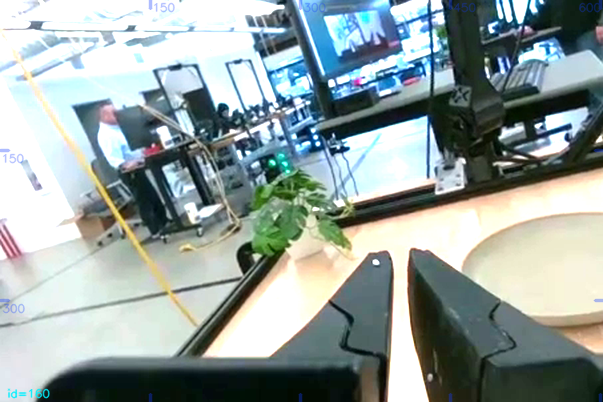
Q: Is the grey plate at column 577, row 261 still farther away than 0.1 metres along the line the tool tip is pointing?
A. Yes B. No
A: A
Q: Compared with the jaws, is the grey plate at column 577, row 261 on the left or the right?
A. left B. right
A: B
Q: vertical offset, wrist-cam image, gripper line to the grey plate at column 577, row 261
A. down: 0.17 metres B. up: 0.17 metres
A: A
